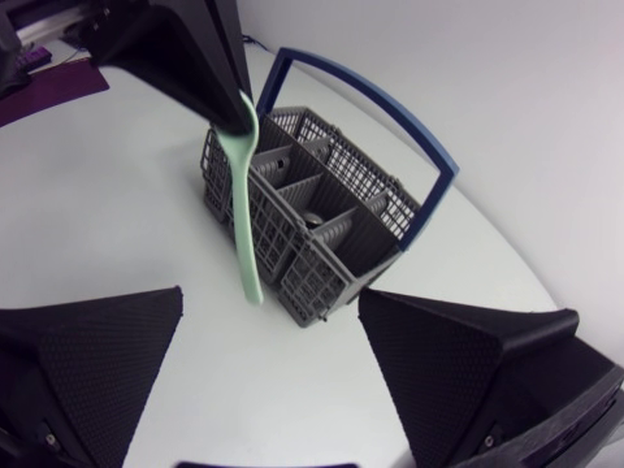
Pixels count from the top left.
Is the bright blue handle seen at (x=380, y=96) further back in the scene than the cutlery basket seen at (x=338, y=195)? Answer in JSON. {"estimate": false}
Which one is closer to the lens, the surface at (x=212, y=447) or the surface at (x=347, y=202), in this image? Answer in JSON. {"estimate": "surface at (x=212, y=447)"}
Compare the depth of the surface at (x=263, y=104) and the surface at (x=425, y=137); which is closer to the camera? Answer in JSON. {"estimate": "surface at (x=425, y=137)"}
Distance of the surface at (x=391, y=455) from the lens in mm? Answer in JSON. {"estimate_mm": 245}
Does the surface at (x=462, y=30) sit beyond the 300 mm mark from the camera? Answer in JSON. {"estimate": true}
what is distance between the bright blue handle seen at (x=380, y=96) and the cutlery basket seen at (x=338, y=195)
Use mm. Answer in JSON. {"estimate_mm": 110}
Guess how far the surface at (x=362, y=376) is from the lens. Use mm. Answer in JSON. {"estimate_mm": 295}
